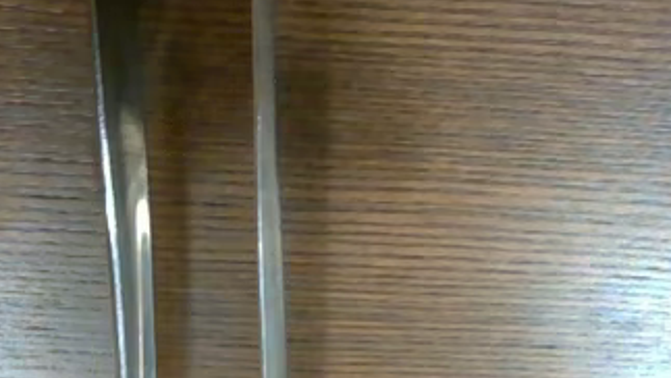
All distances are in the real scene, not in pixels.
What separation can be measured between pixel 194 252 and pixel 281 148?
2.5 centimetres

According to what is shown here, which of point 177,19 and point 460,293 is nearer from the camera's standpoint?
point 177,19

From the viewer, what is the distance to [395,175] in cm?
11.6

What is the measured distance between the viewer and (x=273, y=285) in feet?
0.407

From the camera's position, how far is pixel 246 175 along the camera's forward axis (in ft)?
0.374

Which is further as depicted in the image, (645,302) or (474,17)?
(645,302)

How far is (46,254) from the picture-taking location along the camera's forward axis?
0.387ft

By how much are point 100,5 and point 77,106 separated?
0.017 metres

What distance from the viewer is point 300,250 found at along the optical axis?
4.77 inches

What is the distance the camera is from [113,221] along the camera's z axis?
0.116m

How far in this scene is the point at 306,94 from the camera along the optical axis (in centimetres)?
10.9

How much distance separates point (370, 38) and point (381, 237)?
3.6cm

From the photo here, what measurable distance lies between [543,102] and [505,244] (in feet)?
0.088

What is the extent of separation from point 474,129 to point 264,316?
51 mm

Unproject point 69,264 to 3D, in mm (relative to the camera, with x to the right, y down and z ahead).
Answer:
(-48, 14, 119)

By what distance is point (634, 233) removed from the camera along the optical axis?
12.5 centimetres

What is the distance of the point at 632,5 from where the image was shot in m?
0.107

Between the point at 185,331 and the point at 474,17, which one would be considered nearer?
the point at 474,17

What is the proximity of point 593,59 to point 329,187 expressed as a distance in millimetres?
47

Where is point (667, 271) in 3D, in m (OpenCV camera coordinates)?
(0.062, 0.015, 0.129)

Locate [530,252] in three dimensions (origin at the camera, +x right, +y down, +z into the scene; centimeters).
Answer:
(3.5, 1.2, 12.5)
